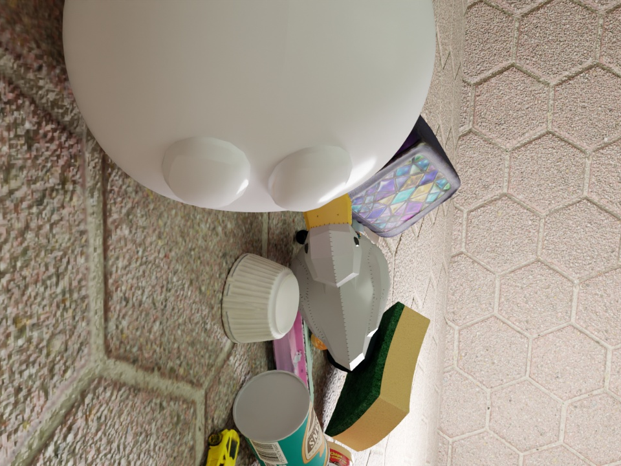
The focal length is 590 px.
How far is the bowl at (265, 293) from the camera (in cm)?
74.8
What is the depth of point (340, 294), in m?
0.738
